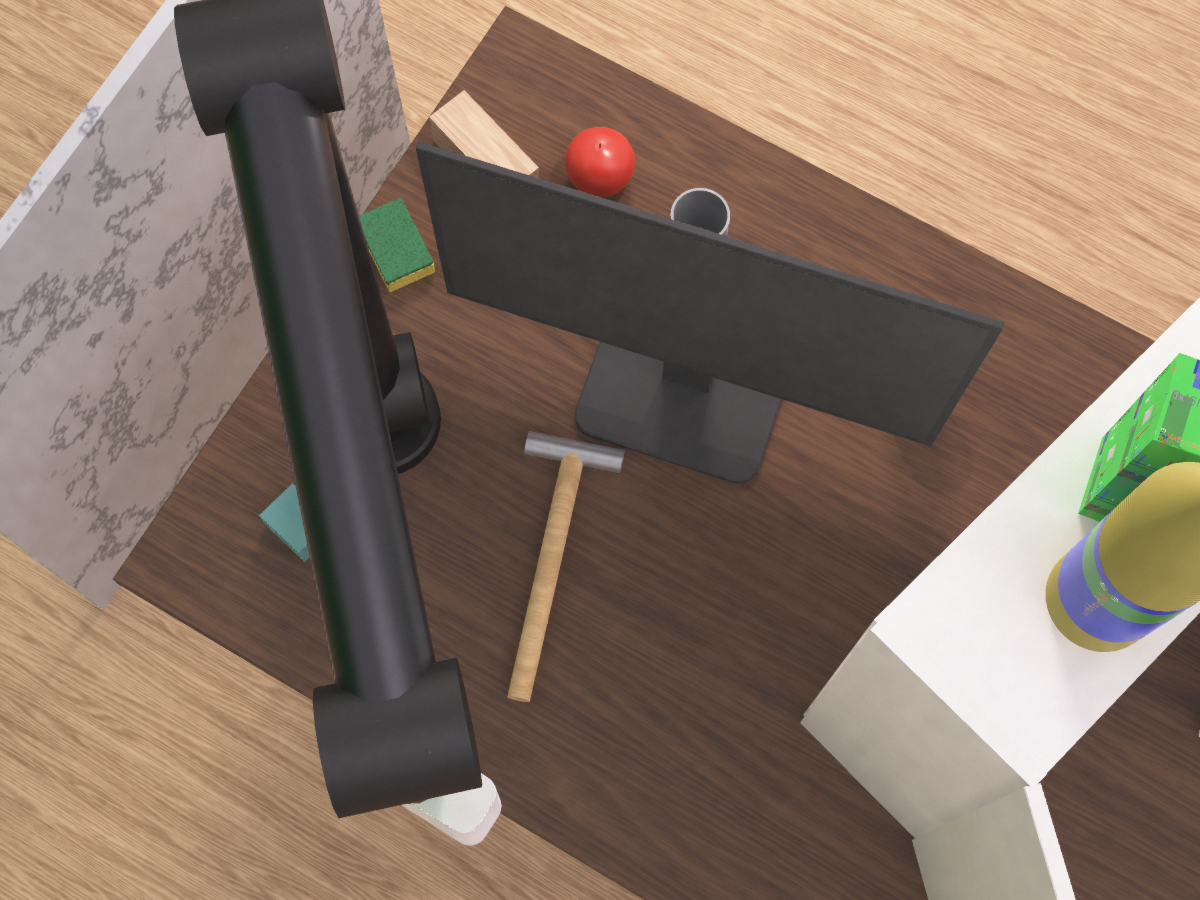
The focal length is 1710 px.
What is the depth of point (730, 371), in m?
1.842
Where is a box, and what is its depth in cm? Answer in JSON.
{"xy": [1147, 438], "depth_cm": 123.3}
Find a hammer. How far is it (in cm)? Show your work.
Pixel: (553, 544)
Edges: (524, 701), (576, 440)
Size in pixels = sqrt((576 - 524)**2 + (701 - 440)**2) = 266 px
True size ~ 29.8 cm
Depth = focal length * true size / size in pixels = 1710 * 29.8 / 266 = 191.6 cm
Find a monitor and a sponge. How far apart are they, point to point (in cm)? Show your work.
Monitor: at (696, 320), depth ~ 174.0 cm
Sponge: at (396, 245), depth ~ 199.0 cm
Difference across the image ~ 35.1 cm
Depth difference = 199.0 - 174.0 = 25.0 cm
Straight-line distance = sqrt(difference across the image**2 + depth difference**2) = sqrt(35.1**2 + 25.0**2) = 43.1 cm
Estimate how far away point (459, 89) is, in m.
2.087
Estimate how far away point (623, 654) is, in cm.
187.8
